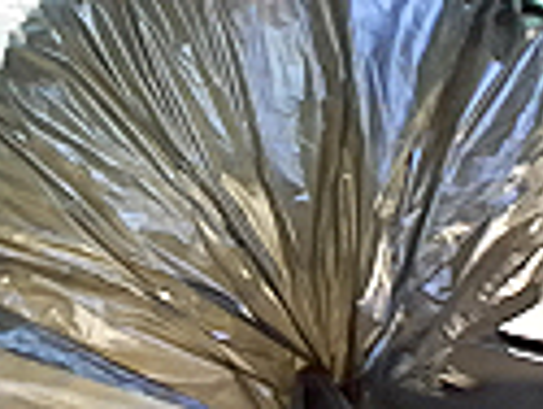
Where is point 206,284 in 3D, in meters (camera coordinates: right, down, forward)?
(-0.021, 0.026, 0.127)

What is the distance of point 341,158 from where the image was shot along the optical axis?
0.405 feet

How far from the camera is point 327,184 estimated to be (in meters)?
0.12

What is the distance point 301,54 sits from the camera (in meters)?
0.12

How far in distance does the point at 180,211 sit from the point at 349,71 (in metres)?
0.07

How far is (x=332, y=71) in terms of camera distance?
0.12m

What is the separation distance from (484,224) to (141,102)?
123 millimetres

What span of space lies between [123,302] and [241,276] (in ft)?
0.13

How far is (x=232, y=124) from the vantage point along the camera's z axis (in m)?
0.13

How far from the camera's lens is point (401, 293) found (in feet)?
0.41

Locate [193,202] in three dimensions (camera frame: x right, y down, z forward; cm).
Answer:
(-2.6, -0.1, 12.9)

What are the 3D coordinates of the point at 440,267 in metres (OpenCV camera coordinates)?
(0.055, 0.020, 0.129)

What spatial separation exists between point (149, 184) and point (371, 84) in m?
0.08

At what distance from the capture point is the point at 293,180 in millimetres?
125

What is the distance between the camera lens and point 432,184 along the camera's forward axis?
127mm

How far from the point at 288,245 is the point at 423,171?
0.160 ft

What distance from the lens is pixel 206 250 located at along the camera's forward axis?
128 millimetres

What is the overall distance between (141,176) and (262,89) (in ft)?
0.16
